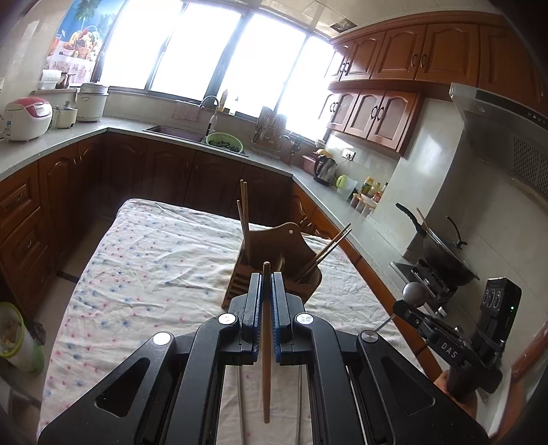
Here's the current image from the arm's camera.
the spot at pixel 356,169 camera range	1.66 m
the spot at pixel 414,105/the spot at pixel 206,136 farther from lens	the spot at pixel 206,136
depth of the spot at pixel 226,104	1.68 m
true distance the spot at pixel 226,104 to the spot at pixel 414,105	1.52 m
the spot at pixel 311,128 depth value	2.09 m
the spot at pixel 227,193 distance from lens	1.50 m
